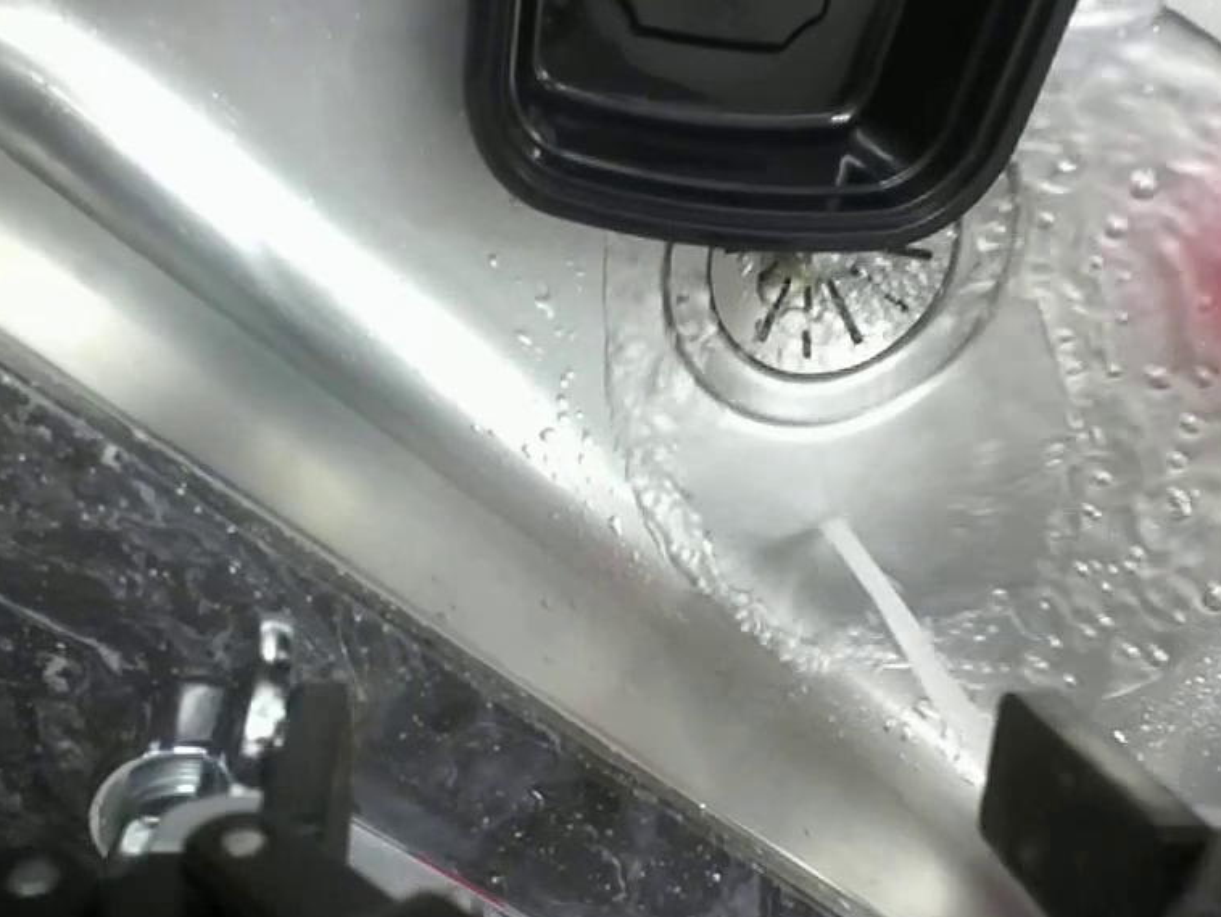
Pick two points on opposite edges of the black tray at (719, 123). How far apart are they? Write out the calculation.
Physical size ≈ 14.4 cm
Edges: (472, 124), (1022, 124)
Size in pixels = 1022 - 472 = 550 px
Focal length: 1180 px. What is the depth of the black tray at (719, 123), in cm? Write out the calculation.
Depth = focal length · physical size / size in pixels = 1180 · 14.4 / 550 = 30.9 cm
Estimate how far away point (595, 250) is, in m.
0.37
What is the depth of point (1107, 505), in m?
0.44
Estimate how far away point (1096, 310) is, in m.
0.39
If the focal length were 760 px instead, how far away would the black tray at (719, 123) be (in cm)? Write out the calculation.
Depth = focal length · physical size / size in pixels = 760 · 14.4 / 550 = 19.9 cm
